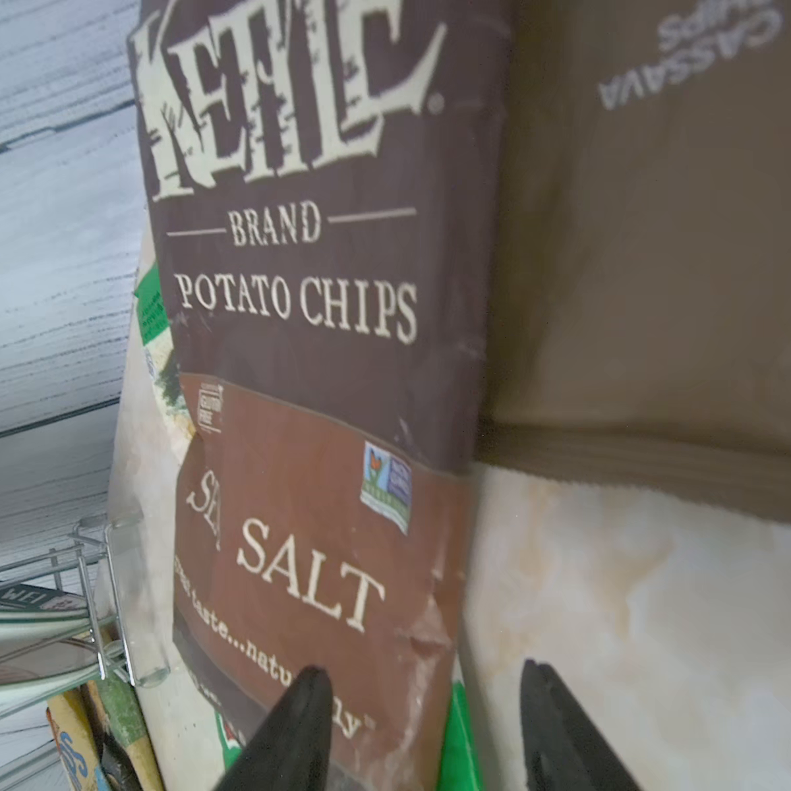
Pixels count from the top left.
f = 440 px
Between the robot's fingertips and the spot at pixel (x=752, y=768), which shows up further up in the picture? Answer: the robot's fingertips
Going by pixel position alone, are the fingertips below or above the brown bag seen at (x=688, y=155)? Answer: below
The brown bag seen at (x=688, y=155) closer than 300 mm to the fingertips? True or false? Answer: true
